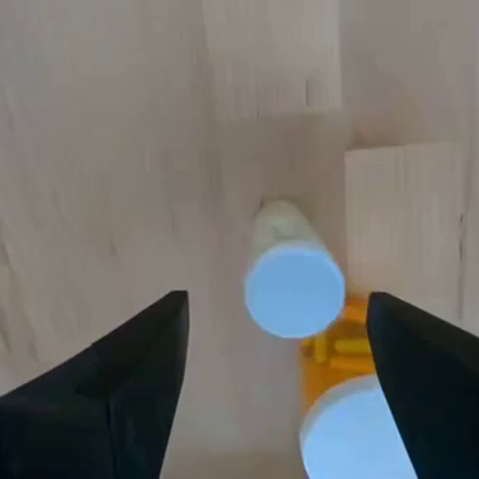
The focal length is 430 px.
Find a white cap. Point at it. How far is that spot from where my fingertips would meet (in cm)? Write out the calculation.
Where the fingertips would meet: pixel (280, 307), depth ≈ 10.9 cm
White cap: pixel (294, 278), depth ≈ 11.1 cm
Forward = object depth - fingertip depth = 11.1 - 10.9 = 0.2 cm
Right of the fingertips ≈ 0.4 cm
Down from the fingertips ≈ -0.7 cm
Straight-line distance = sqrt(forward^2 + right^2 + down^2) = sqrt(0.2^2 + 0.4^2 + (-0.7)^2) = 0.8 cm
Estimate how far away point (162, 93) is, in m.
0.156
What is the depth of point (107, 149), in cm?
16.3
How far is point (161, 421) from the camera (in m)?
0.080
